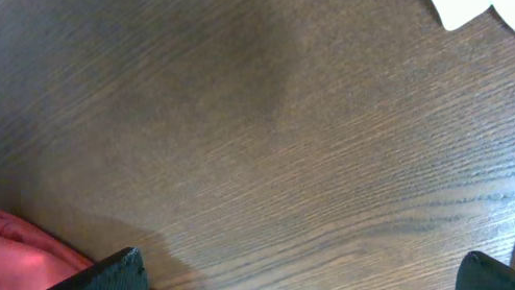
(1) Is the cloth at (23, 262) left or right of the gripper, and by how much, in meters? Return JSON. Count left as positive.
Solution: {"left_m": 0.214}
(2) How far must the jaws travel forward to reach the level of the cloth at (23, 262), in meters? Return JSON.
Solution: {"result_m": 0.123}
